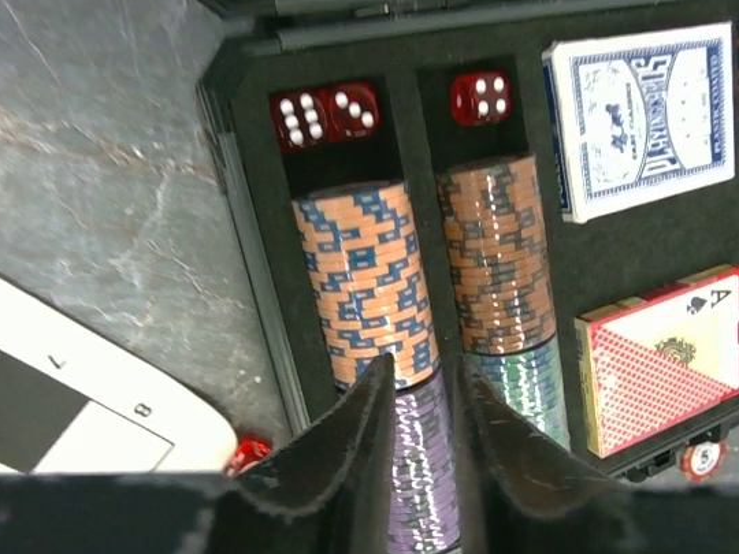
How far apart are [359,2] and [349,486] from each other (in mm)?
162

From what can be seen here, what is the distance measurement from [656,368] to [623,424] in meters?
0.03

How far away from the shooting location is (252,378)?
260 millimetres

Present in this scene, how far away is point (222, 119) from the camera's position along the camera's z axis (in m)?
0.19

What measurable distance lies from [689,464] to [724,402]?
11.0 centimetres

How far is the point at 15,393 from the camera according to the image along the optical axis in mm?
230

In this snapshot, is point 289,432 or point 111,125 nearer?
point 111,125

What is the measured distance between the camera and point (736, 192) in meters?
0.26

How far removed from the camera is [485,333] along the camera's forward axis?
0.22 m

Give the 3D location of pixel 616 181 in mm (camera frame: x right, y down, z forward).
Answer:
(98, -38, 227)

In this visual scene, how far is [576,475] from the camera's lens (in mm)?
74

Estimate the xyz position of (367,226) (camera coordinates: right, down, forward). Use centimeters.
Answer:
(0.0, -1.6, 19.0)

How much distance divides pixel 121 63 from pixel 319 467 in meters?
0.19

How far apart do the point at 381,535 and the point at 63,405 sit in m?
0.19

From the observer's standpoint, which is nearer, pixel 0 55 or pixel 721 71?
pixel 0 55

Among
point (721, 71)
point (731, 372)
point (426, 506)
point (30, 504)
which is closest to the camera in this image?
point (30, 504)

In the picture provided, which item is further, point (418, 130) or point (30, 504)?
point (418, 130)

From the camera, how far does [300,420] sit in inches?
8.32

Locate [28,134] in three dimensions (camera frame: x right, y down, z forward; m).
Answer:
(-0.116, -0.049, 0.216)

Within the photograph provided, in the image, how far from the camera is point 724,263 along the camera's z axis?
265mm

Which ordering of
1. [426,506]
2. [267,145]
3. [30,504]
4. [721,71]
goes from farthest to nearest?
1. [721,71]
2. [426,506]
3. [267,145]
4. [30,504]

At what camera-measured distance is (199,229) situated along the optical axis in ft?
0.79

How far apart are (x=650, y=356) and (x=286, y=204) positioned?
16.9 centimetres
